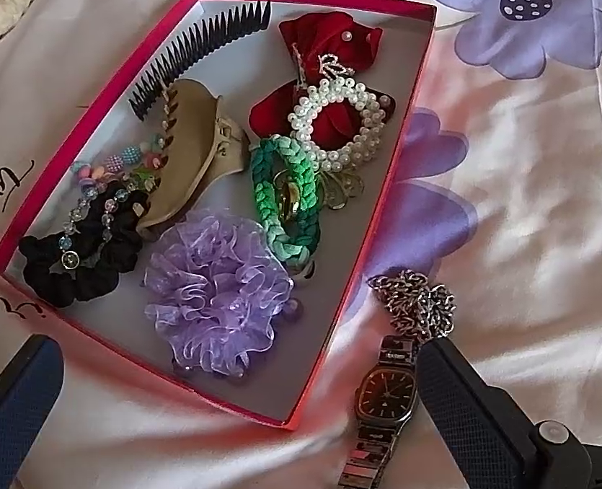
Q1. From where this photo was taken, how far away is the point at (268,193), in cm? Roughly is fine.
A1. 24

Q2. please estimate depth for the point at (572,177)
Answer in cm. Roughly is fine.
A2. 22

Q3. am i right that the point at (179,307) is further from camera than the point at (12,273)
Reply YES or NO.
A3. NO

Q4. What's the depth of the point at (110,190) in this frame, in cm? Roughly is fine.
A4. 25

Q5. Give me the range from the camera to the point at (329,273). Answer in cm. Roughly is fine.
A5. 22

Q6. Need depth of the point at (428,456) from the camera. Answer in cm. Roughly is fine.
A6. 18

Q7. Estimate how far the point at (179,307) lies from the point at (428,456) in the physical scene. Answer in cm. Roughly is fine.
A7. 14

